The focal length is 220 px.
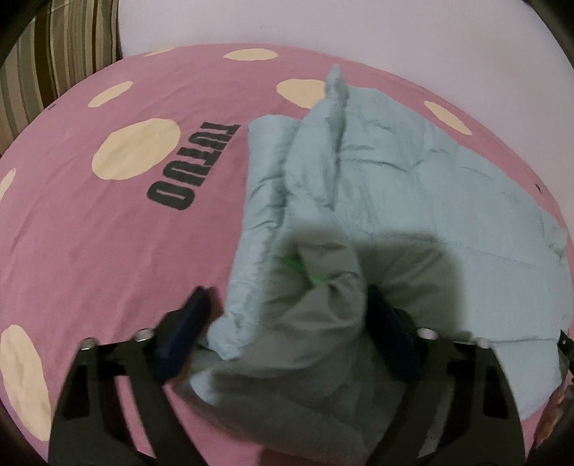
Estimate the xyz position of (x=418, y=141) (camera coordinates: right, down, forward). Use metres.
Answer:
(0.127, -0.088, 0.175)

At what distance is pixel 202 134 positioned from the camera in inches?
7.07

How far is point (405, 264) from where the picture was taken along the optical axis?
0.377 feet

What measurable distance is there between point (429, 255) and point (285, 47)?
1.732 ft

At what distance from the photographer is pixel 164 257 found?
0.116 metres

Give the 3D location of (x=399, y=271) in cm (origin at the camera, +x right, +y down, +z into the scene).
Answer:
(6.4, 2.2, 11.4)

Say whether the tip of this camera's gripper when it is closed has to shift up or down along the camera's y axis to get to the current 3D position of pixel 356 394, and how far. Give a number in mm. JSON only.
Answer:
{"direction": "down", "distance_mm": 39}

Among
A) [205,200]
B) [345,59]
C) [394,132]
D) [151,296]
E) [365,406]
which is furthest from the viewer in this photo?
[345,59]

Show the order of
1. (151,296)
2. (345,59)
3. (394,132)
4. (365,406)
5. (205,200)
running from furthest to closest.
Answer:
(345,59) > (394,132) > (205,200) > (151,296) > (365,406)

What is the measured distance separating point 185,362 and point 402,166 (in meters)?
0.189

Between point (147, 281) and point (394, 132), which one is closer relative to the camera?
point (147, 281)

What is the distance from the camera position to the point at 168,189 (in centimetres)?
14.3

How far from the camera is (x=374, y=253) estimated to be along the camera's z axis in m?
0.119

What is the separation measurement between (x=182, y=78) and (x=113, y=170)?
21.7 centimetres

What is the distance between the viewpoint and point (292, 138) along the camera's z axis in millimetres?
142

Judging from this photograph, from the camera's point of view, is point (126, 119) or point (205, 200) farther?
point (126, 119)

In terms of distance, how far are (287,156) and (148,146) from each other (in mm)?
139

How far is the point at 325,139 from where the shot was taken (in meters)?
0.138

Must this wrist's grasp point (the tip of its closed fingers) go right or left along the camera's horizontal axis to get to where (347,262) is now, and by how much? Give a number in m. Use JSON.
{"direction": "right", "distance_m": 0.028}

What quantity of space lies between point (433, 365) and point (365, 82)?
400 mm

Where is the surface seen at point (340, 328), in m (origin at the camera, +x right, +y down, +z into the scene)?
(0.021, 0.039, 0.082)

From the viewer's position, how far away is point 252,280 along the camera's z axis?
10.1cm

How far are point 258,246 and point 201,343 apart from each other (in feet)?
0.185

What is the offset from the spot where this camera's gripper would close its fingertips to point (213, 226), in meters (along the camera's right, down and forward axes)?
(-0.045, -0.039, 0.001)

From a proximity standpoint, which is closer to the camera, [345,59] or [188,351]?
[188,351]

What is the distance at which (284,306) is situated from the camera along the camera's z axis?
0.094 meters

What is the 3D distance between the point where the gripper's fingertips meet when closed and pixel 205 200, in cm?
7.9
